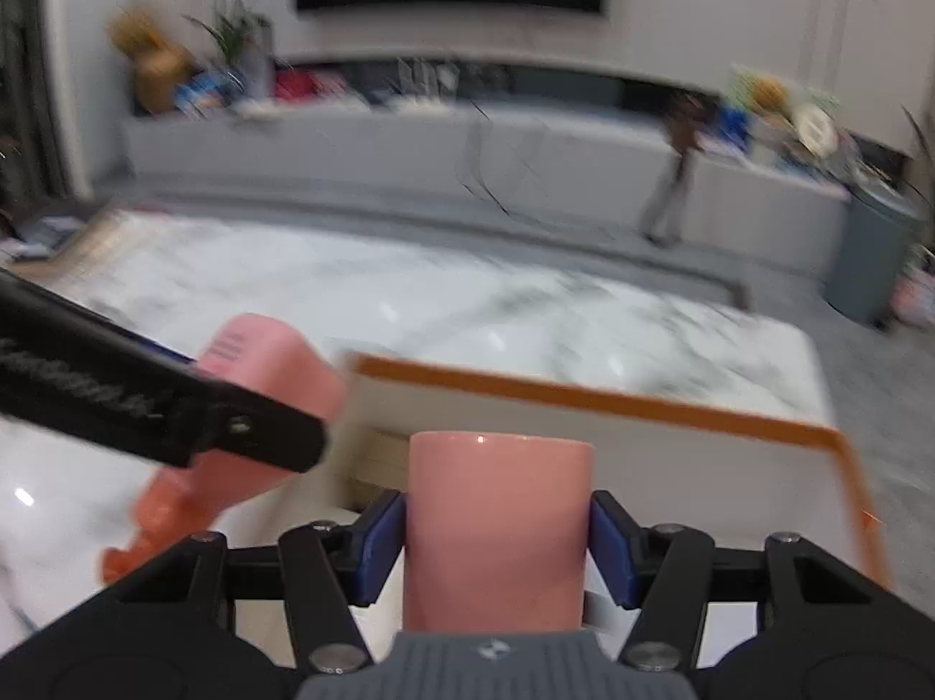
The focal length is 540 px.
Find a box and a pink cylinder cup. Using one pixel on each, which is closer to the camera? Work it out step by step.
Box: pixel (608, 402), depth ~ 29.2 cm
Pink cylinder cup: pixel (499, 532), depth ~ 11.3 cm
Comparison: 11.3 < 29.2
Answer: pink cylinder cup
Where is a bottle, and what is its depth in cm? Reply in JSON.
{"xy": [272, 362], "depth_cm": 15.5}
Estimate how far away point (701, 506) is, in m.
0.327
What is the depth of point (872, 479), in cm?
92.5
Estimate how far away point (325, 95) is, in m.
1.940
